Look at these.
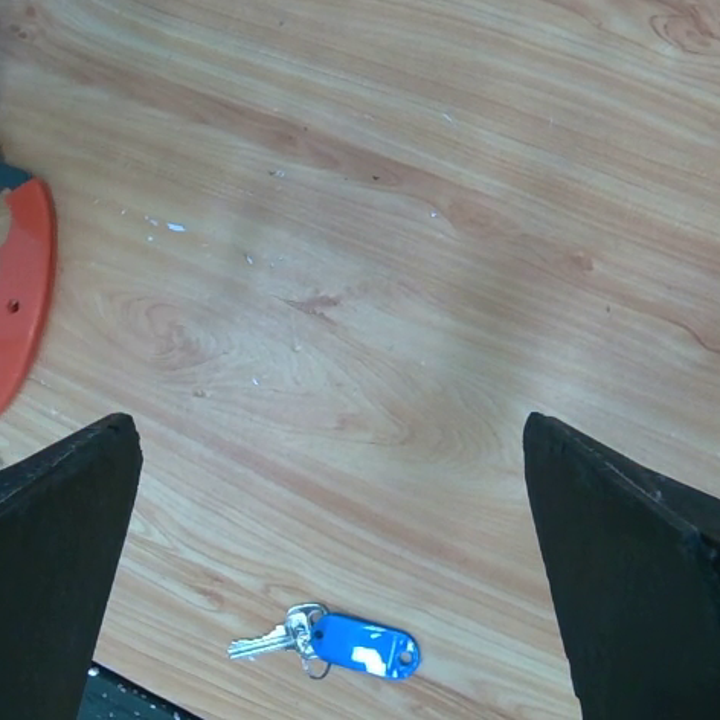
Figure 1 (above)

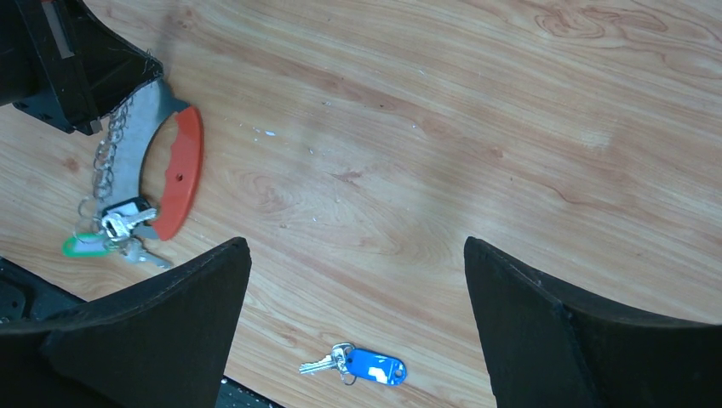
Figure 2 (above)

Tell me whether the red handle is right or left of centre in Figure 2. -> Left
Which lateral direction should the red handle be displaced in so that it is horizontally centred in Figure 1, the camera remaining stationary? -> Right
